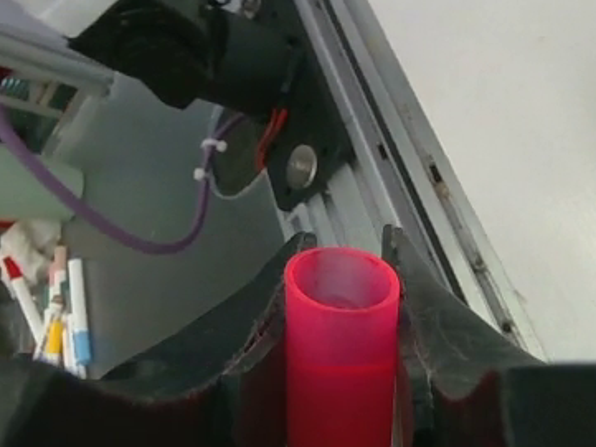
Range to the spot at (76, 276) in centimetres? No need to be exact. Leave out the unit.
Answer:
69
Could you estimate how far the spot at (231, 152) is from the camera in centimetres? No need to be exact. Leave out the unit.
Answer:
50
i need the depth for the spot at (504, 12)
In centimetres, please. No need to be exact. Leave out the unit.
Answer:
31
Which is the more distant of the spot at (269, 279) and the spot at (436, 15)?
Answer:
spot at (436, 15)
Going by depth from the camera, is the spot at (309, 40) the nearer one relative to the spot at (164, 324)? Return a boolean.
Answer:
true
how far is it the spot at (164, 324) to the spot at (76, 276)
In centimetres, please. No need to be exact. Leave out the unit.
Answer:
19
What's the spatial distance between the spot at (269, 279) and the spot at (504, 12) in centimetres? No need to be exact. Leave out the unit.
Answer:
26
